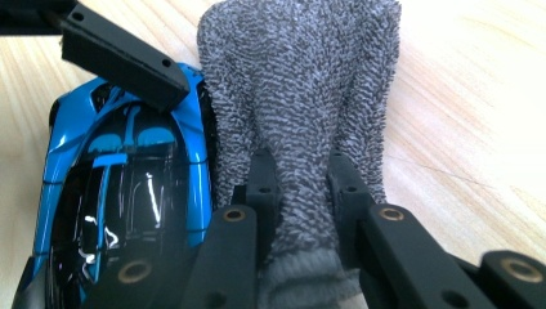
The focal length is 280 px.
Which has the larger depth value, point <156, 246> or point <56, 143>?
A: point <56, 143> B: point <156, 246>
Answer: A
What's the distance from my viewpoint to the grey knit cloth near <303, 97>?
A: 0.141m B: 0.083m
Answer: B
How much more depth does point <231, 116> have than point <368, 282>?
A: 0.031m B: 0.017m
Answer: A
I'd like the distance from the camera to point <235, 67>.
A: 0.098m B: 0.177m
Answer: A
